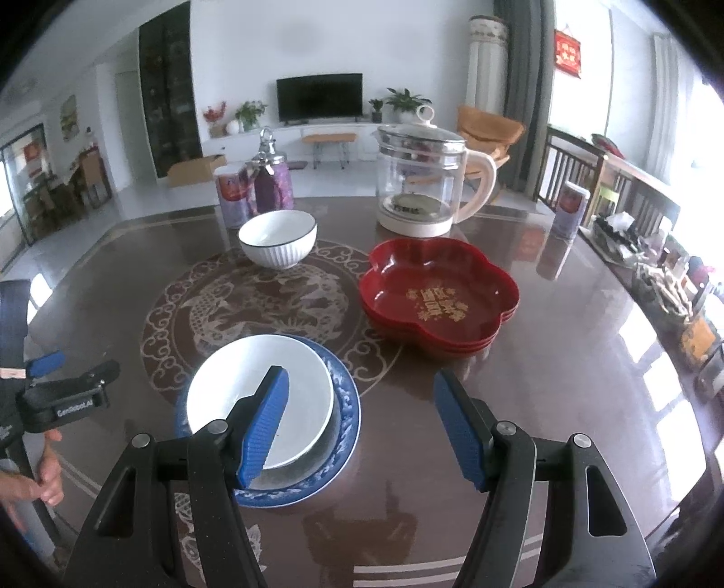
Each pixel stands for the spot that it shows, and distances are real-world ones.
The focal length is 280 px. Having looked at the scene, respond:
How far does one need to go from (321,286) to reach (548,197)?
2.313 metres

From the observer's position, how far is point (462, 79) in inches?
80.15

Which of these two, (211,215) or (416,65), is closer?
(211,215)

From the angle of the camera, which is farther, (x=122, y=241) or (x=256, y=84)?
(x=256, y=84)

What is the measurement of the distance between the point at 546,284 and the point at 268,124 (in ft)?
9.878

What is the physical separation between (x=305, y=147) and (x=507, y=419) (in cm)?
287.4

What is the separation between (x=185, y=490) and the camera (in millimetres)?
167

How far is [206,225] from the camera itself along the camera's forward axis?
0.521 metres

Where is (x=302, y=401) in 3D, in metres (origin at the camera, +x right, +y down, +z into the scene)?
(-0.040, 0.072, 0.186)

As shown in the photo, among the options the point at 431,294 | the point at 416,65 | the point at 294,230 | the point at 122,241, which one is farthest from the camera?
the point at 416,65

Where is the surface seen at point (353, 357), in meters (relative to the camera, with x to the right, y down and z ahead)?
(-0.005, 0.060, 0.285)

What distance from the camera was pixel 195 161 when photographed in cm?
221.1

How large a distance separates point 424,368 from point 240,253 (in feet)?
1.120

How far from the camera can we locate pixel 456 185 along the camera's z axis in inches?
16.57

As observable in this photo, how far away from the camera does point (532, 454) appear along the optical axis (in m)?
0.058

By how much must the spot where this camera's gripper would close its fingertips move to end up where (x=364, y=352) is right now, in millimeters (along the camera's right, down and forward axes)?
(5, 19, 160)

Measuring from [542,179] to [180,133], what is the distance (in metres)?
3.695

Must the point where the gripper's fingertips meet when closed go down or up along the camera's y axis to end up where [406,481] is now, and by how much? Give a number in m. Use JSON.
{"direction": "down", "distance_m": 0.111}

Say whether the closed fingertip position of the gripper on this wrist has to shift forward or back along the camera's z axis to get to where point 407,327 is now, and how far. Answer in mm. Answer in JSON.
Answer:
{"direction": "forward", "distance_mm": 119}

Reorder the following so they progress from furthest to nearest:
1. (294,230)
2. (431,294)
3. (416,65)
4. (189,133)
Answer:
(189,133) → (416,65) → (294,230) → (431,294)

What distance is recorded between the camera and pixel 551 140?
158.7cm

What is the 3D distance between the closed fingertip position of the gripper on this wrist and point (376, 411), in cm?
12.9

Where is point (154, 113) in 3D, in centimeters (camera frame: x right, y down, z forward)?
(-236.8, -216.0, 203.4)

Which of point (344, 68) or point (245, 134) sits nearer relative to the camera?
point (344, 68)

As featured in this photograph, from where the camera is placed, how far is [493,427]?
7.4 cm

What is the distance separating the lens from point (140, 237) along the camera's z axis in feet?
1.673

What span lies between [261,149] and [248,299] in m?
0.260
